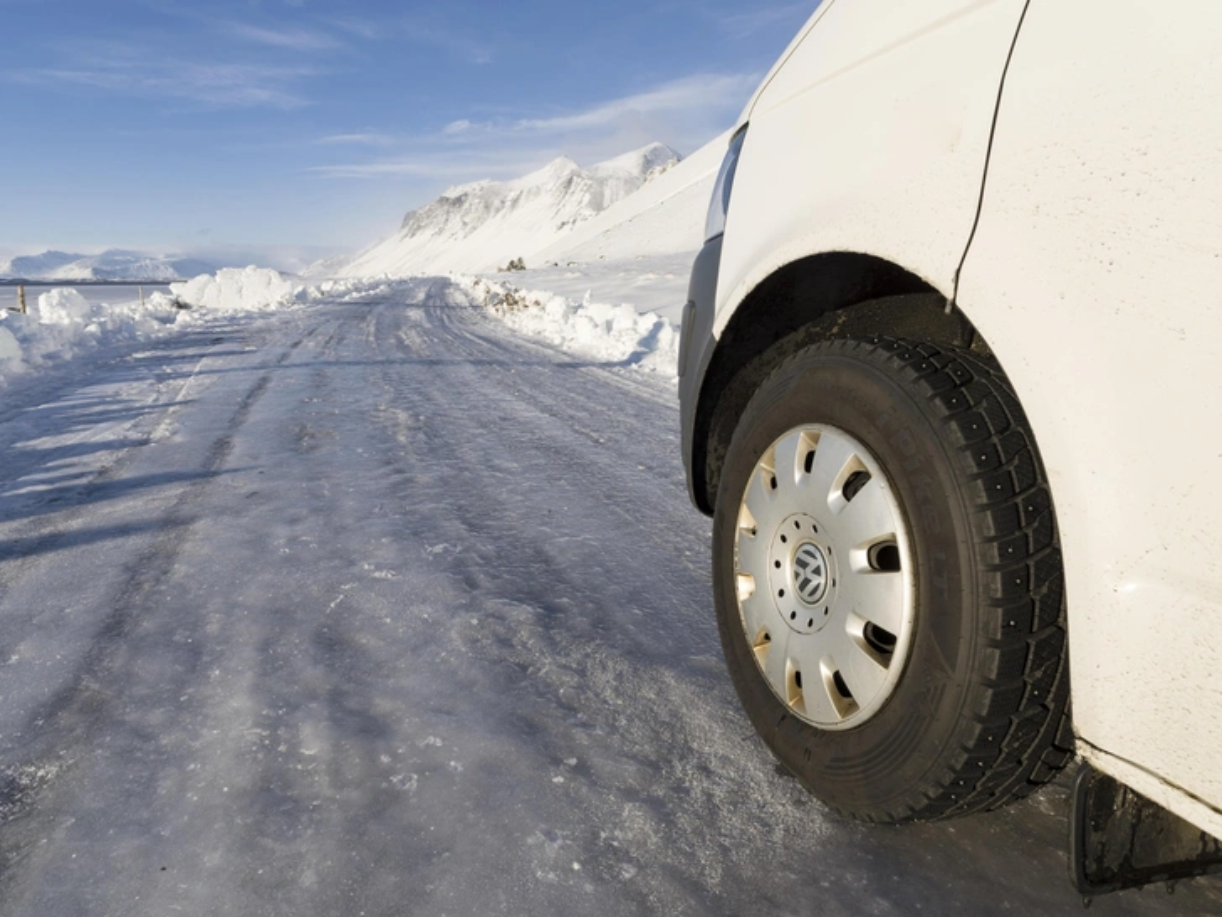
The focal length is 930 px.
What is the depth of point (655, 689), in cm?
172.3
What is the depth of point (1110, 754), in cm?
101.7
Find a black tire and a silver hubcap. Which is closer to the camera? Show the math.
Black tire: at (959, 583), depth ≈ 112.1 cm
Silver hubcap: at (823, 576), depth ≈ 129.9 cm
Depths: 112.1 < 129.9
Closer to the camera: black tire
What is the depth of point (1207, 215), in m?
0.903
